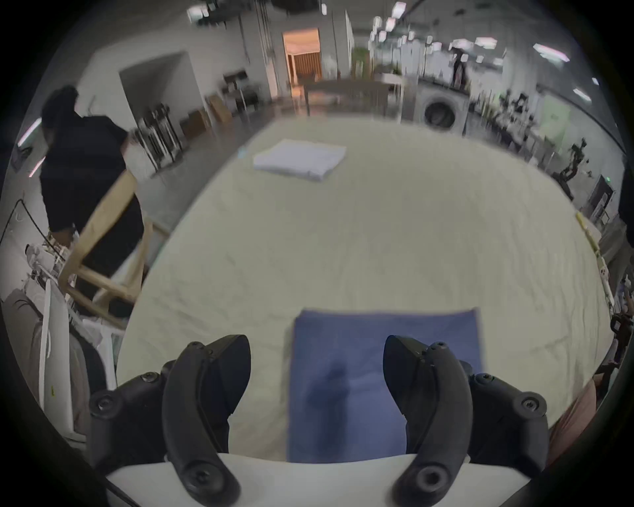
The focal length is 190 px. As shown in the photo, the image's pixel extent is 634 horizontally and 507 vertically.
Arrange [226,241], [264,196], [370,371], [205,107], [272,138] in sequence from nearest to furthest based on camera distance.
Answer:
[370,371], [226,241], [264,196], [272,138], [205,107]

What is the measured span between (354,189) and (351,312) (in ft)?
0.775

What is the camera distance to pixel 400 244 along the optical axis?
27.0 centimetres

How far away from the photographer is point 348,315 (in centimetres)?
20.0

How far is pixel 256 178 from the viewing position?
1.307 feet

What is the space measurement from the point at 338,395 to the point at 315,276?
15.2cm

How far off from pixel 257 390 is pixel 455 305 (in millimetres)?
274

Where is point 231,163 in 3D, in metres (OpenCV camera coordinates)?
(-0.249, -0.260, 0.463)

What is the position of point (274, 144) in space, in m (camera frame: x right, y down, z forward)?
(-0.134, -0.341, 0.508)

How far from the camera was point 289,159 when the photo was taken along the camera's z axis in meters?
0.420

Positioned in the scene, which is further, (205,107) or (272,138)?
(205,107)

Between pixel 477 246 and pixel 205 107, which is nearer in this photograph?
pixel 477 246

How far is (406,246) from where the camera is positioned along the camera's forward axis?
26.7 centimetres

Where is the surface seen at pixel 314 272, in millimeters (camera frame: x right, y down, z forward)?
(-4, 25, 254)

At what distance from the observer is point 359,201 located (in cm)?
32.8

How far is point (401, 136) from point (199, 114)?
505.5 cm

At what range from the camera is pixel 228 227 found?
1.040 ft

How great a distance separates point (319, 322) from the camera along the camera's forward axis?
19.8 cm

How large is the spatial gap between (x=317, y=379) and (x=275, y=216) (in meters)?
0.261

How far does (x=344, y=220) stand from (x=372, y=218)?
0.157ft

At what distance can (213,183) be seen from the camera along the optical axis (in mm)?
415

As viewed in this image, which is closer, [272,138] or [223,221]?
[223,221]

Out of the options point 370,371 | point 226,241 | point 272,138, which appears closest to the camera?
point 370,371
